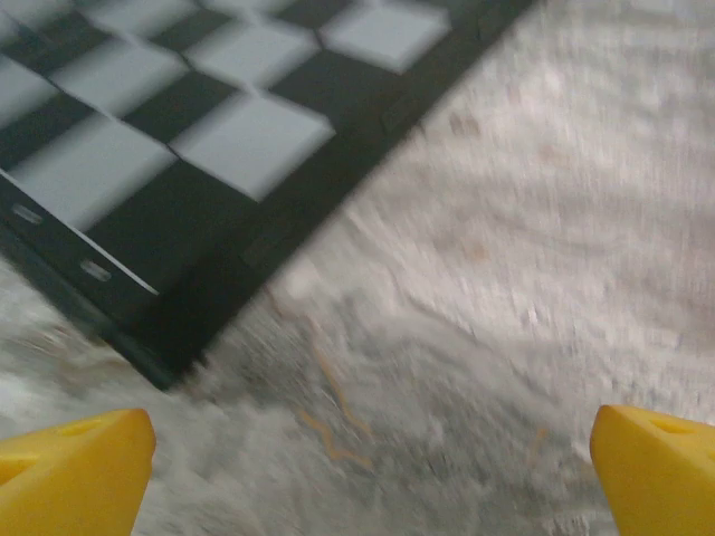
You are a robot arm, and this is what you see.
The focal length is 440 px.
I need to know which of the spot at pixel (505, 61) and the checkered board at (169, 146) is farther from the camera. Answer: spot at pixel (505, 61)
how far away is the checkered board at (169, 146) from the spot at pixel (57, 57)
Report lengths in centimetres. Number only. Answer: 9.6
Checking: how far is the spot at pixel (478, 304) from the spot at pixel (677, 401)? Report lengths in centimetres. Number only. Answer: 6.5
